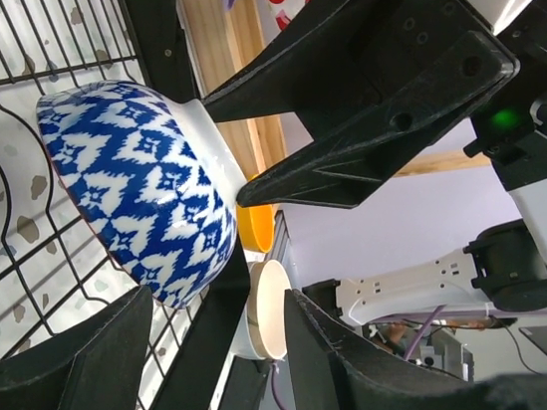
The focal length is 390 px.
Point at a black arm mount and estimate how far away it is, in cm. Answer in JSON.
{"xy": [379, 67], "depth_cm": 19.8}
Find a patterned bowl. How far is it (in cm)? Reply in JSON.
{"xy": [144, 163], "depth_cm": 13.6}
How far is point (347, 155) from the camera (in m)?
0.183
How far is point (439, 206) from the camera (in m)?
0.806
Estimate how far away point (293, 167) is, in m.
0.179
